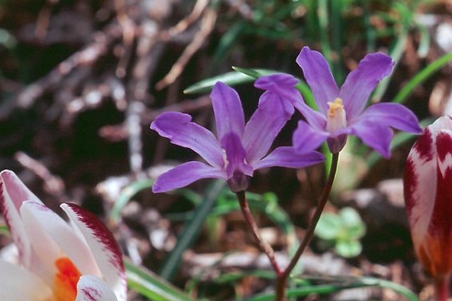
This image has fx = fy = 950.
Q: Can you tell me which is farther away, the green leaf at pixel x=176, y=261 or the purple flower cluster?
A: The green leaf.
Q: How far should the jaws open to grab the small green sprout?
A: 10 mm.
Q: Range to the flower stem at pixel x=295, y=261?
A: 175 mm.
